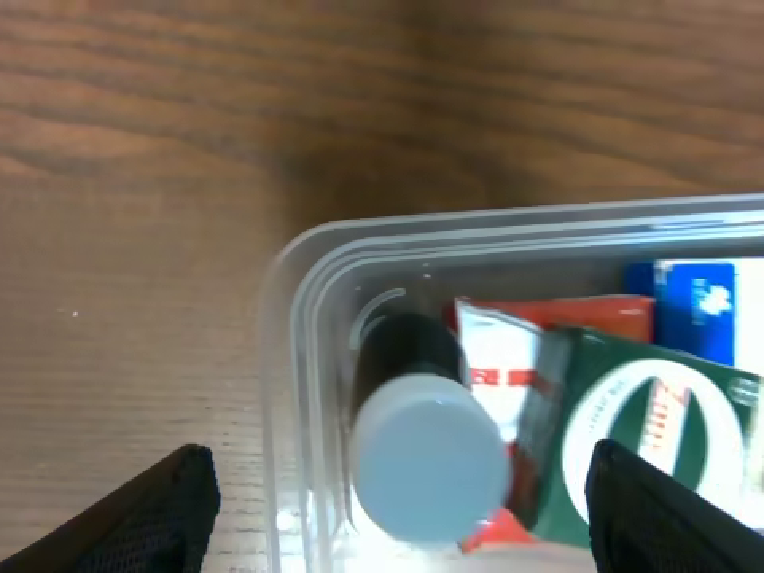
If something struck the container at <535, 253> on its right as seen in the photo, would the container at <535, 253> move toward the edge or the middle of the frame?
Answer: The middle
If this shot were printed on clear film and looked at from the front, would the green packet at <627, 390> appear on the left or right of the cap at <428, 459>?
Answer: Right
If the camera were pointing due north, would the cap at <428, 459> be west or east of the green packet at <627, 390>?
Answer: West
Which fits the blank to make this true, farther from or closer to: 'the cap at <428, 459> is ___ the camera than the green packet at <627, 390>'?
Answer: Closer to
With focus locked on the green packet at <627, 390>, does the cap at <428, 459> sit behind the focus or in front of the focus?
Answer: In front of the focus
